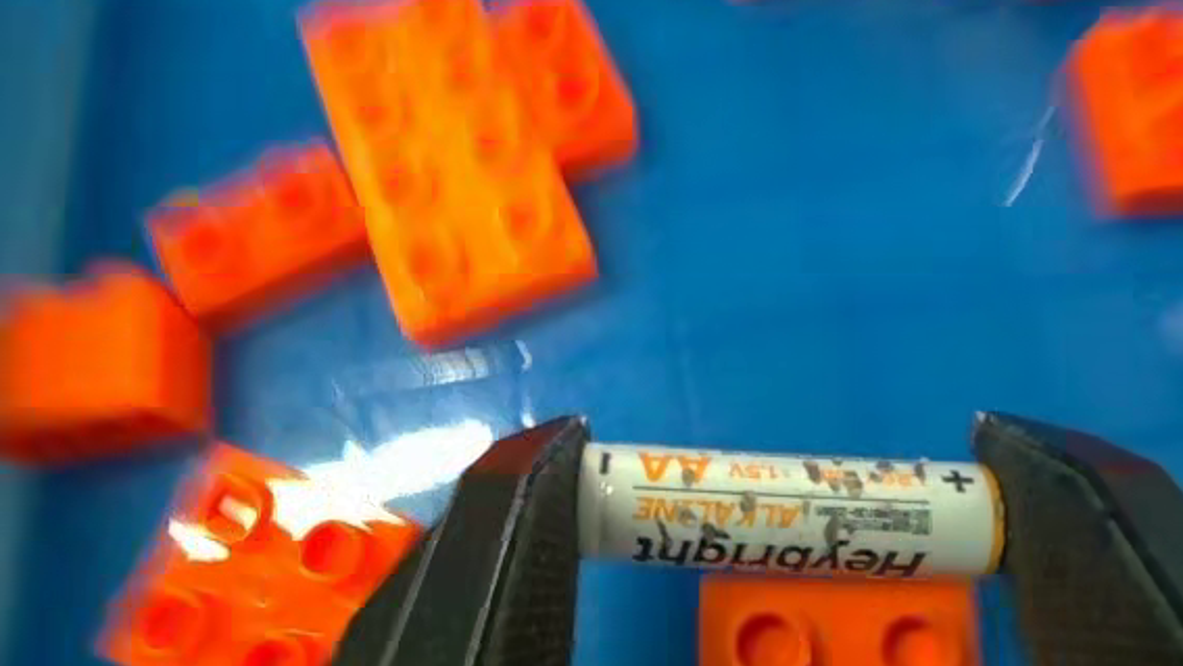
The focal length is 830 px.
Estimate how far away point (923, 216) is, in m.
0.142
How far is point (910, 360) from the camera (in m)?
0.132
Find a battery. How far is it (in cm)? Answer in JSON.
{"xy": [789, 514], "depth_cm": 9.3}
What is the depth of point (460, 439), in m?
0.131
